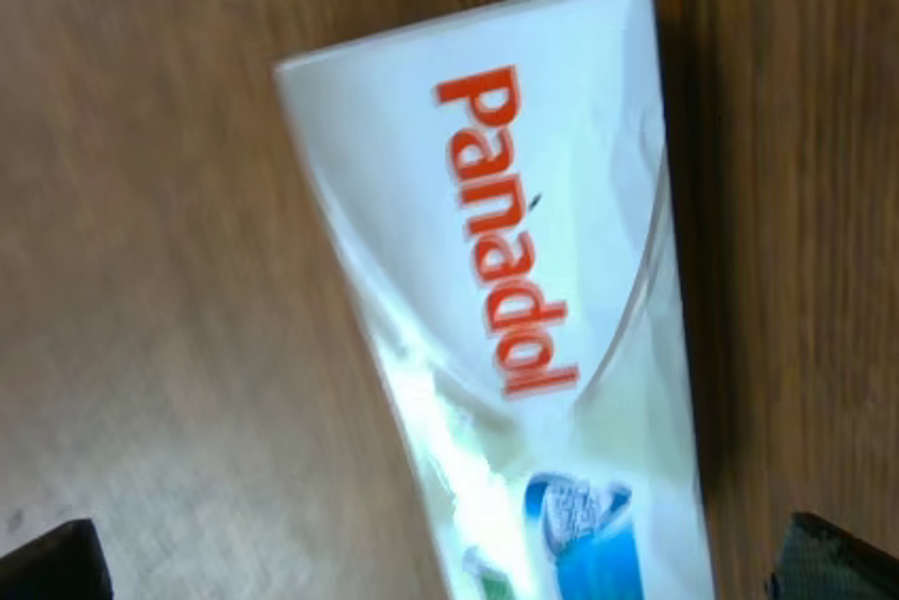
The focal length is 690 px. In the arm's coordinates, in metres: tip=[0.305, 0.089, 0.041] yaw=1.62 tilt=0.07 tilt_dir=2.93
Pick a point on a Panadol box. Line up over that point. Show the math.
Panadol box: at (507, 310)
Spot straight below the gripper: (441, 432)
Error right in the image ≈ 0.011 m
Error up in the image ≈ 0.024 m
Image right, in the arm's axes = (cos(yaw), sin(yaw)) = (cos(1.62), sin(1.62)) = (-0.049, 0.999)
Image up, in the arm's axes = (-sin(yaw), cos(yaw)) = (-0.999, -0.049)
Move = error right × image right + error up × image up = 0.011 × (-0.049, 0.999) + 0.024 × (-0.999, -0.049) = (-0.025, 0.010) m
New position = tip + move = (0.305, 0.089) + (-0.025, 0.010) = (0.280, 0.099) m
Distance to move = √((-0.025)² + 0.010²) = 0.027 m
Lined up before the move (within 0.02 m)? 0.027 ≥ 0.02, so no
